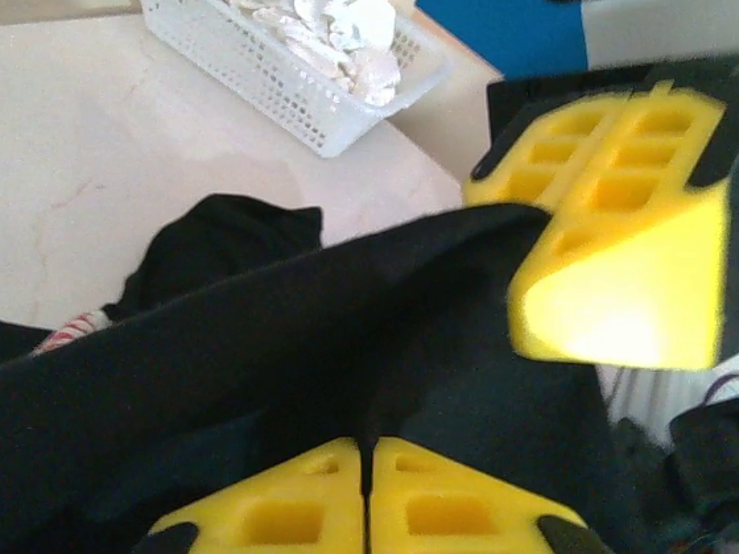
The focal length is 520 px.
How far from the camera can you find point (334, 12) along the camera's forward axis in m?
0.606

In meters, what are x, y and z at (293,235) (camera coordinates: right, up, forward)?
(-0.069, 0.038, 0.469)

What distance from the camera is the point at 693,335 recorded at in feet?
0.300

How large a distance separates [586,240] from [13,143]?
0.483 metres

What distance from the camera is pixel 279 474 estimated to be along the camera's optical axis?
0.252 ft

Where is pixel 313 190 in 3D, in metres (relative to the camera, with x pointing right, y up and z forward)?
(-0.060, 0.093, 0.558)

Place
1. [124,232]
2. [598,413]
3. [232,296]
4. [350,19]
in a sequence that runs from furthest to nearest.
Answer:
[350,19] → [124,232] → [598,413] → [232,296]

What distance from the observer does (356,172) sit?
61.4 cm

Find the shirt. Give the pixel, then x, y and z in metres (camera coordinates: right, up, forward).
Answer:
[267,339], at (-0.017, -0.010, 0.084)

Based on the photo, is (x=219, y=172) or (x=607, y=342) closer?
(x=607, y=342)

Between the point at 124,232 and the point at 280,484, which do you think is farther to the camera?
the point at 124,232

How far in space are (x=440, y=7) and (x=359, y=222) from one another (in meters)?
0.326

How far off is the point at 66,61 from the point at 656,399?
28.95 inches

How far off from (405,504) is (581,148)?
0.264ft

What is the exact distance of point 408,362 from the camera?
0.323 feet

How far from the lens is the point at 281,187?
0.538m

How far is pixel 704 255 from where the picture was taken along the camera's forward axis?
86 millimetres

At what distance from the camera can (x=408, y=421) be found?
0.323 ft
